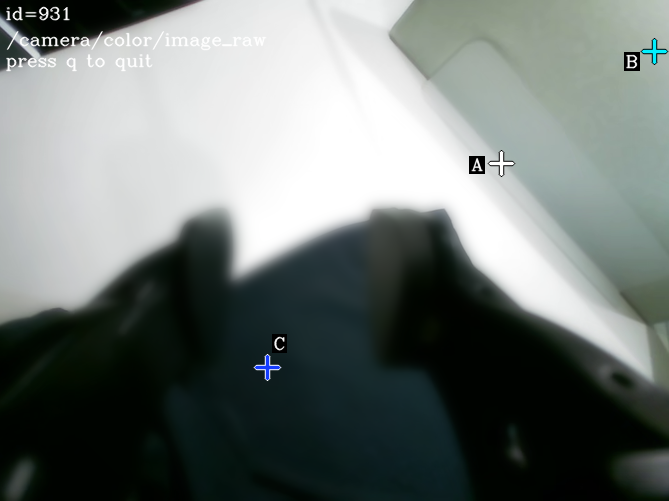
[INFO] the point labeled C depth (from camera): 287 millimeters
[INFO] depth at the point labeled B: 554 millimeters
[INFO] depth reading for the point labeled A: 717 millimeters
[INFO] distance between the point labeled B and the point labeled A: 244 millimeters
